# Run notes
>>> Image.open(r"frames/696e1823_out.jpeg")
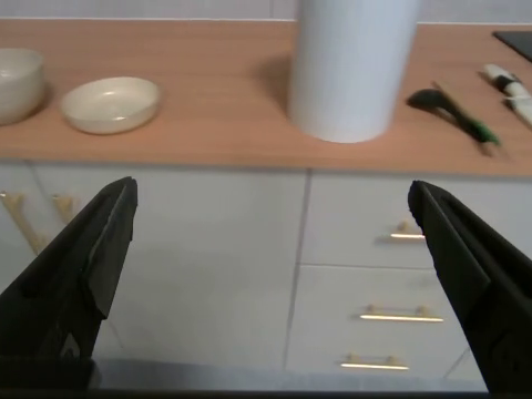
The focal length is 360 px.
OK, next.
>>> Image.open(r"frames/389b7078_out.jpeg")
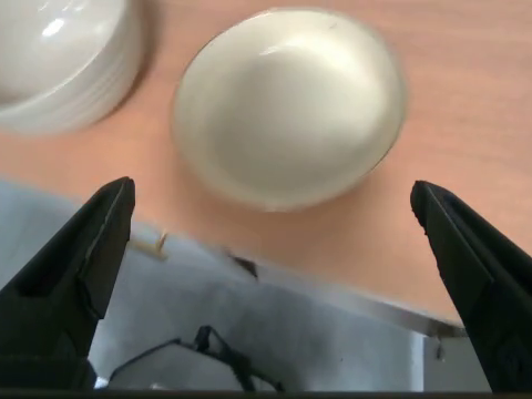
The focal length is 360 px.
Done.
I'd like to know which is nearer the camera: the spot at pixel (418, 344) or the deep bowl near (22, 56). the deep bowl near (22, 56)
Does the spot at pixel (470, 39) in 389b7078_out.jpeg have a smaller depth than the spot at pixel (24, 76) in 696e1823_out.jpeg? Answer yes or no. yes
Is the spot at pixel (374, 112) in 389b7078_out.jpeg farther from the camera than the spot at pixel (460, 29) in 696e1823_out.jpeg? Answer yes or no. no
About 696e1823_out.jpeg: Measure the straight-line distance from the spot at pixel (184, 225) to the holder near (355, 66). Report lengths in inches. 13.1in
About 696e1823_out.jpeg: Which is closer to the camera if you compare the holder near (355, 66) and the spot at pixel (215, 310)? the holder near (355, 66)
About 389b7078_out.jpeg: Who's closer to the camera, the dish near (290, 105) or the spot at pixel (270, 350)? the dish near (290, 105)
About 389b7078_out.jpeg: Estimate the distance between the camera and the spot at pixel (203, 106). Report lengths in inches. 10.0in
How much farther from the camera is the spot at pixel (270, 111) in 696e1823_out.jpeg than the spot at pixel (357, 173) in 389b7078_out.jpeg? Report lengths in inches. 11.3in
